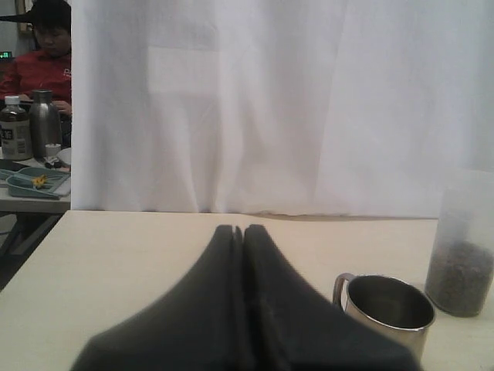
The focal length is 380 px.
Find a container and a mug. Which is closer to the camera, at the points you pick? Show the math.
Container: at (458, 281), depth ≈ 47.2 cm
Mug: at (387, 304), depth ≈ 41.5 cm
Compare the depths: 41.5 < 47.2
Closer: mug
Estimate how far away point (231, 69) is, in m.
0.636
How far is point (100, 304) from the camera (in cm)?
45.8
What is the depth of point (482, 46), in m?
0.660
